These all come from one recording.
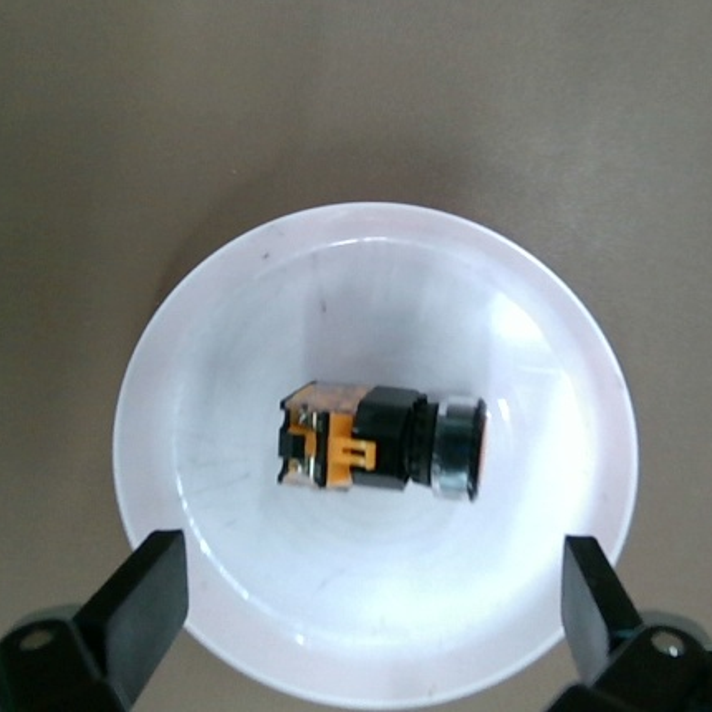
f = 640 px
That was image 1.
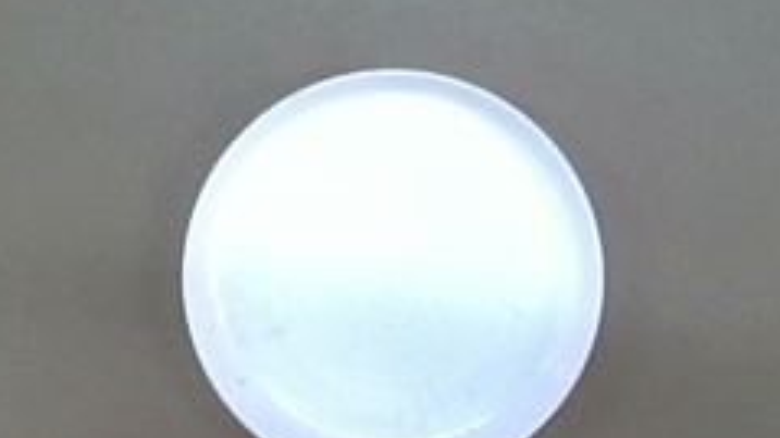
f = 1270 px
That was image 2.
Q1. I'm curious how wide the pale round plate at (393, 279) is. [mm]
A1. 187

